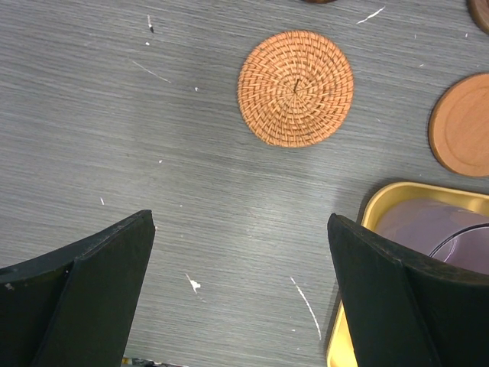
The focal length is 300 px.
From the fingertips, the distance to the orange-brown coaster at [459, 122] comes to 23 cm.
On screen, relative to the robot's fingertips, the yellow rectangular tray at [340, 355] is lower.
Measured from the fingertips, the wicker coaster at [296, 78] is 16 cm away.
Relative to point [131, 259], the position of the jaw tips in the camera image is higher.
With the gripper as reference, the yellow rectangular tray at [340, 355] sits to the right.
